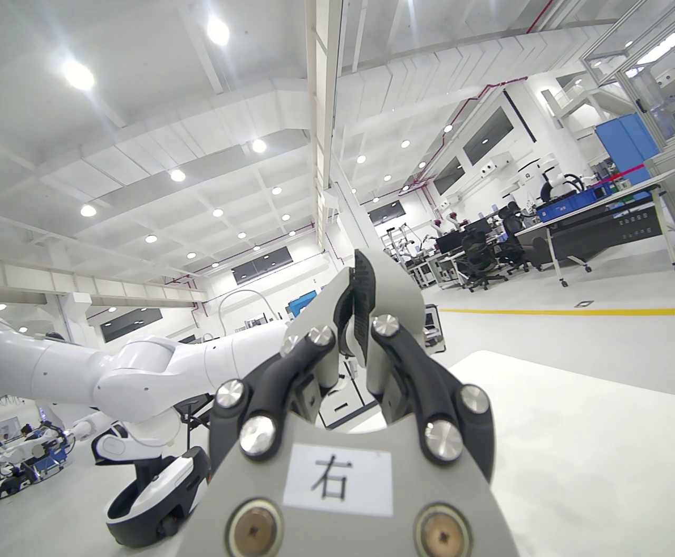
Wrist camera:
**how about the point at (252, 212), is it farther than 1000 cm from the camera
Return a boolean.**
False

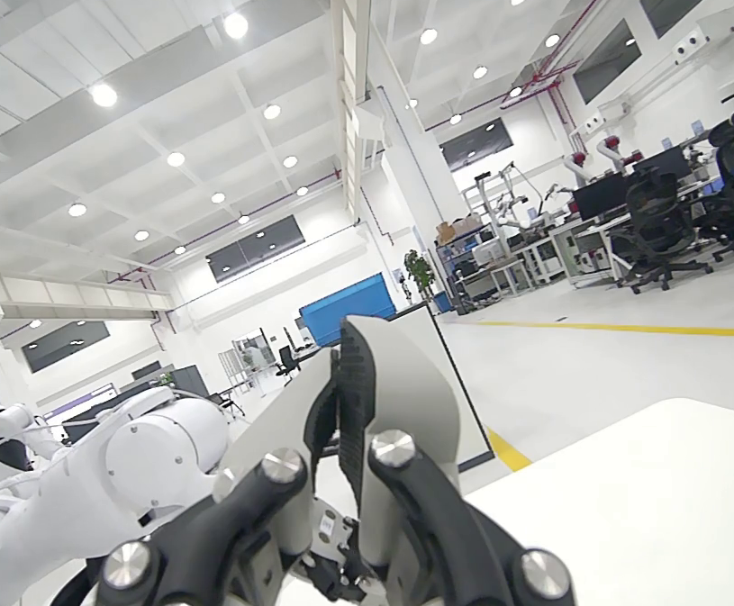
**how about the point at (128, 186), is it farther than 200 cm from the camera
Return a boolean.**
True

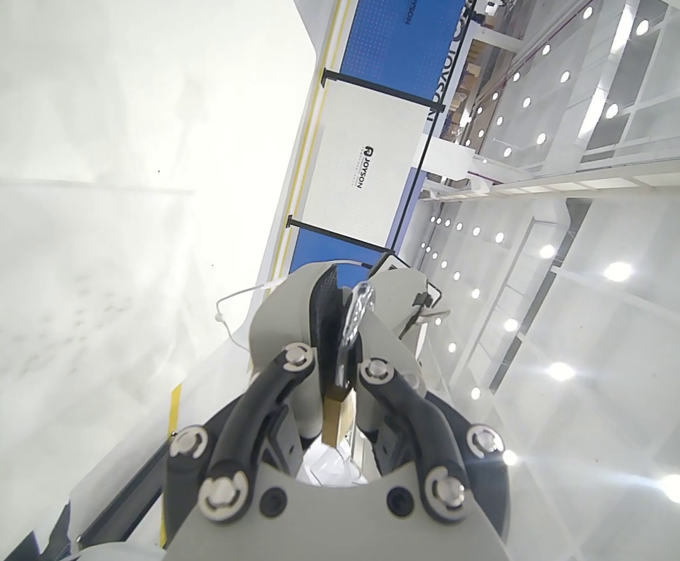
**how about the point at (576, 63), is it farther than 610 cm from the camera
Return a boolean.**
True

